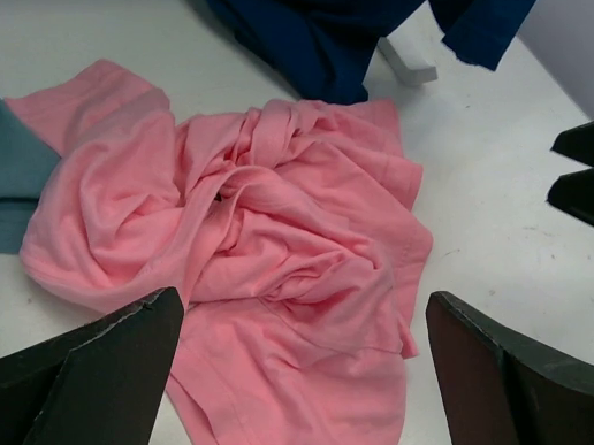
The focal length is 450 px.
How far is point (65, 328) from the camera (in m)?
0.278
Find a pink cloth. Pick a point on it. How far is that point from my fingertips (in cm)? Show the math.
Where the fingertips would meet: pixel (301, 300), depth ≈ 14.9 cm
Pink cloth: pixel (295, 273), depth ≈ 30.6 cm
Ahead = object depth - fingertip depth = 30.6 - 14.9 = 15.7 cm
Right of the fingertips ≈ -1.0 cm
Down from the fingertips ≈ -0.1 cm
Distance = √(ahead² + right² + down²) = √(15.7² + (-1.0)² + (-0.1)²) = 15.7 cm
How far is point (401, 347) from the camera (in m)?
0.301
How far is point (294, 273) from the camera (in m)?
0.306
